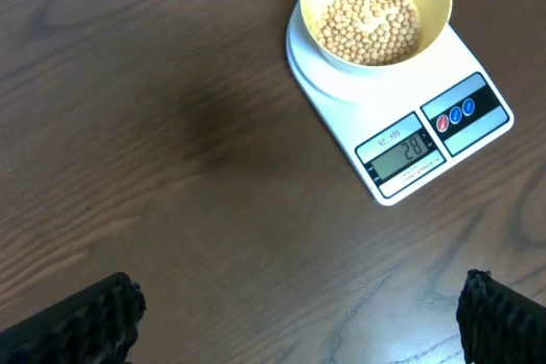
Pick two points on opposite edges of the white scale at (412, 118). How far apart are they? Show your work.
Actual size ≈ 15.2 cm
Opposite edges: (323, 120), (455, 33)
Size in the image = √((455 - 323)² + (120 - 33)²) = 158 px
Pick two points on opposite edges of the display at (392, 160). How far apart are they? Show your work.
Actual size ≈ 5.0 cm
Opposite edges: (376, 171), (422, 142)
Size in the image = √((422 - 376)² + (171 - 142)²) = 54 px
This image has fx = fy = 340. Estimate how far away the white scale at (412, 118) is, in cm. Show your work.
Distance = focal length × actual size / size in the image = 340 × 15.2 / 158 = 32.7 cm
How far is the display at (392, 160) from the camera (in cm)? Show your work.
Distance = focal length × actual size / size in the image = 340 × 5.0 / 54 = 31.5 cm
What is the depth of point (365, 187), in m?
0.323
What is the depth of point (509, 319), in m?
0.077
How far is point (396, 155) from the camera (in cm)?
30.9
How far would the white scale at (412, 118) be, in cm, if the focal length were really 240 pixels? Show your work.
Distance = focal length × actual size / size in the image = 240 × 15.2 / 158 = 23.1 cm
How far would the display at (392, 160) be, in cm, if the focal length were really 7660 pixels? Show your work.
Distance = focal length × actual size / size in the image = 7660 × 5.0 / 54 = 709.3 cm
